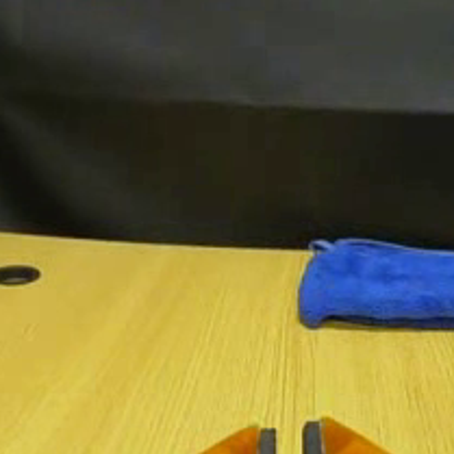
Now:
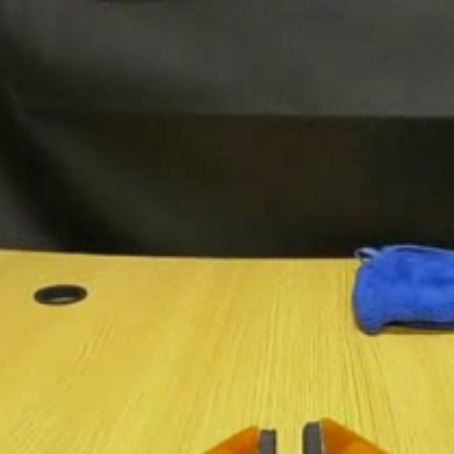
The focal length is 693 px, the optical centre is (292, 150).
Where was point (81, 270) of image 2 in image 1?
[37, 252]
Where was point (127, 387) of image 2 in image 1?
[60, 368]
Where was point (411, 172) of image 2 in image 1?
[369, 166]
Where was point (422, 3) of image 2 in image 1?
out of view
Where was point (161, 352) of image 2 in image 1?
[101, 336]
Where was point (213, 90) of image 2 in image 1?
[176, 78]
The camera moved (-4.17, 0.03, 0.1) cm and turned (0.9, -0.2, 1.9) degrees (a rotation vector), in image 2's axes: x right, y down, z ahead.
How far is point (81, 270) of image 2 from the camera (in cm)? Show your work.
Same point in image 1: (37, 252)
Lens distortion: too large to triangulate
Estimated depth ~ 70.1 cm
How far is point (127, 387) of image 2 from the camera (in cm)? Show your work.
Same point in image 1: (60, 368)
Lens distortion: too large to triangulate
Estimated depth ~ 44.3 cm
